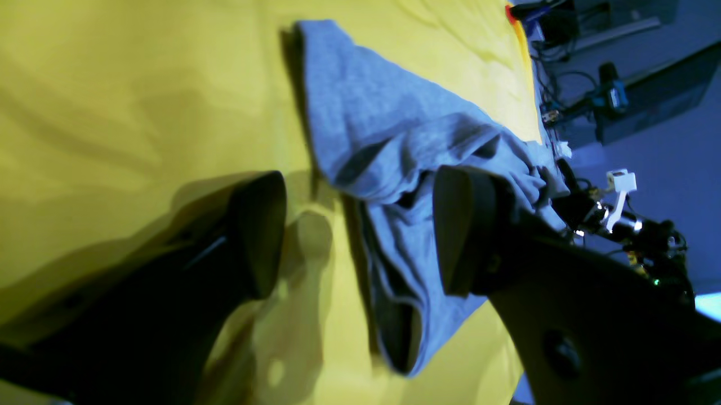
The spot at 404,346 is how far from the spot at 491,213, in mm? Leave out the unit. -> 106
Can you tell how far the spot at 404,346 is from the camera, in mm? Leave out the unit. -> 156
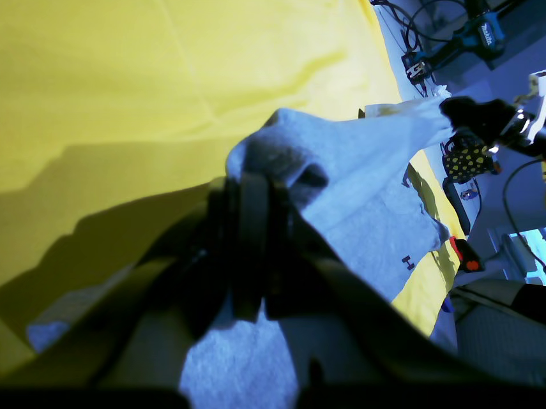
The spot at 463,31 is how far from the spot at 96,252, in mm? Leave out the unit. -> 1130
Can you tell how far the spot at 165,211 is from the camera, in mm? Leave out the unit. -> 231
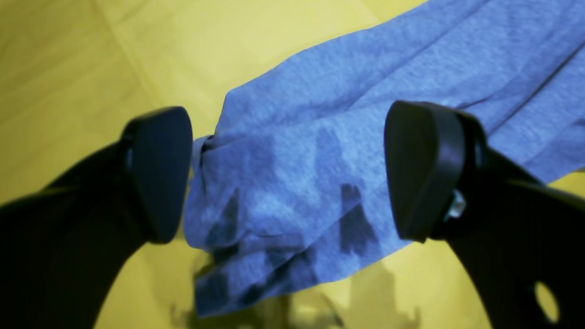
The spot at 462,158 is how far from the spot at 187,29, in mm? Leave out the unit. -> 315
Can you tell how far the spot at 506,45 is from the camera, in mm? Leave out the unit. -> 272
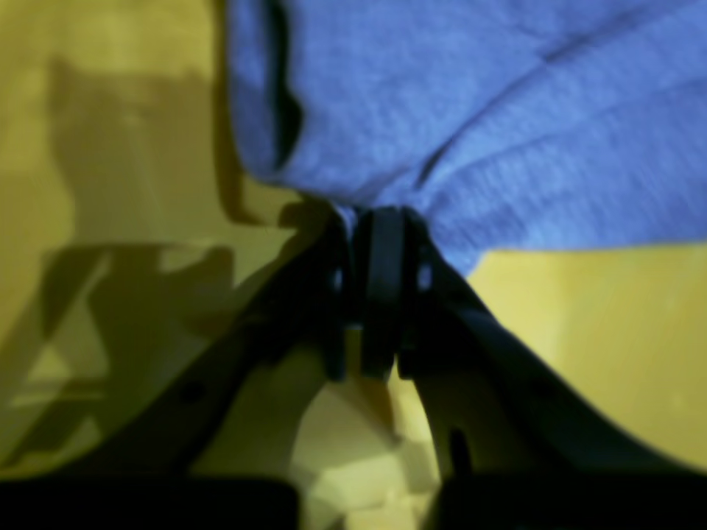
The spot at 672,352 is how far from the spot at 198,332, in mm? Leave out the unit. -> 175
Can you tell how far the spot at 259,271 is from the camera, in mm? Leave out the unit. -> 119
